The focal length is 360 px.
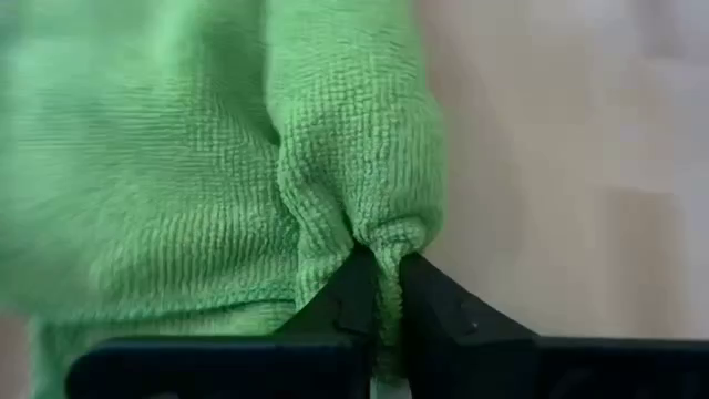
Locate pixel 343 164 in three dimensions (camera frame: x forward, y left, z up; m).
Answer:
(0.098, 0.004, 0.010)

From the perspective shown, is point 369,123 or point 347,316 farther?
point 369,123

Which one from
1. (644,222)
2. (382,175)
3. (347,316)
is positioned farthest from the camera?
(644,222)

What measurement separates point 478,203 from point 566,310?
4.4cm

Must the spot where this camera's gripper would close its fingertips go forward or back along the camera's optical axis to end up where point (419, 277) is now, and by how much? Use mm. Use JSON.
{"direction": "back", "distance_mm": 27}

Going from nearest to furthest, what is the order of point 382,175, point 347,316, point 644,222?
point 347,316, point 382,175, point 644,222

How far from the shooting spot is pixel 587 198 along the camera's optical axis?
0.400ft

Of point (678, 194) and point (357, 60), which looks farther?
point (678, 194)

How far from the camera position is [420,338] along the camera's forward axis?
0.074 meters

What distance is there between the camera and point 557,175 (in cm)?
12.2

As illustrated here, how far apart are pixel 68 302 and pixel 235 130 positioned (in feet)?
0.212

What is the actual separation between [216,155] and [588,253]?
0.399ft

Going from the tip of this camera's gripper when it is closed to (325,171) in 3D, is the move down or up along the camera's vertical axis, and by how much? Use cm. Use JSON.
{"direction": "up", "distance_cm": 2.8}

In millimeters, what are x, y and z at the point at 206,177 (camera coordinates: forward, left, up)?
(103, 43, 7)

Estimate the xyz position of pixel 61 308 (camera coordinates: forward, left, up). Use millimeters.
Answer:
(96, 80, -29)

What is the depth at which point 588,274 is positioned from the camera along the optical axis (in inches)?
4.57

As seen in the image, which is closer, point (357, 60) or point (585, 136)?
point (357, 60)

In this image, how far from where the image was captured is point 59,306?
0.314 ft

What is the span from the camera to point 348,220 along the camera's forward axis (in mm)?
101

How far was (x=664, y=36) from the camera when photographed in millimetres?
142

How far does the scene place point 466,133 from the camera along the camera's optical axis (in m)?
0.120

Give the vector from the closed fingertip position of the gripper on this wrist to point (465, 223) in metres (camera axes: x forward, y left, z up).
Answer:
(0.005, -0.024, 0.012)

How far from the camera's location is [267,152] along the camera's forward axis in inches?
4.14

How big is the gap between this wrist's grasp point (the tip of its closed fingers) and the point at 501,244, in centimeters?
3.7

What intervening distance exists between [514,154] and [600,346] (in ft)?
0.313

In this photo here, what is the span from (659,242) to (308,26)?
13.7cm

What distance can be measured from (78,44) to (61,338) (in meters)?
0.087
